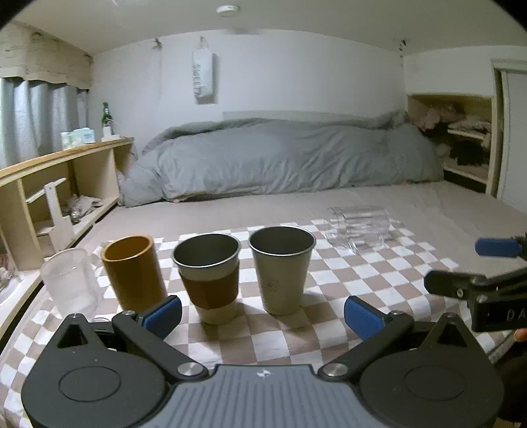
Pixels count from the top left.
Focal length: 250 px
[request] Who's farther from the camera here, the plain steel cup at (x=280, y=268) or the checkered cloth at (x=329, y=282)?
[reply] The checkered cloth lies farther out.
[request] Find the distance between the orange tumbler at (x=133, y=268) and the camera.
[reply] It's roughly 24.8 centimeters from the lens.
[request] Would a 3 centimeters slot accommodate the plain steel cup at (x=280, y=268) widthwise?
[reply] No.
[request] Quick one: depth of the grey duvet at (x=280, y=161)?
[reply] 114.6 centimeters.
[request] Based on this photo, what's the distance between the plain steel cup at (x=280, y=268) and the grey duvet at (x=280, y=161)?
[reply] Just about 95.8 centimeters.
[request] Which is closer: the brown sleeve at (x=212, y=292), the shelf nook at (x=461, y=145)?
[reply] The brown sleeve is closest.
